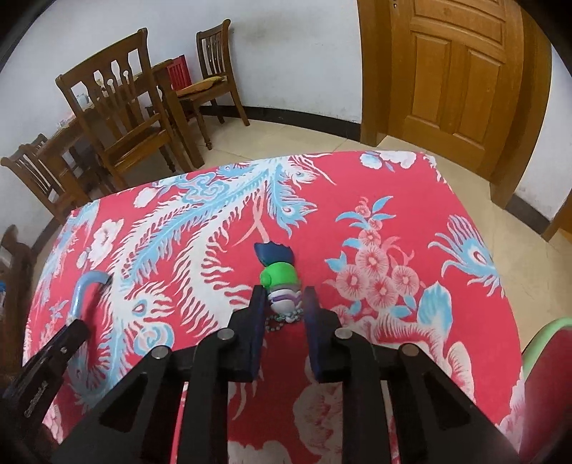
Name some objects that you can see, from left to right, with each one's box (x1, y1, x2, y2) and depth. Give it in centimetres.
red plastic chair: [167, 55, 192, 91], 144.2 cm
yellow cushion: [176, 76, 225, 97], 120.0 cm

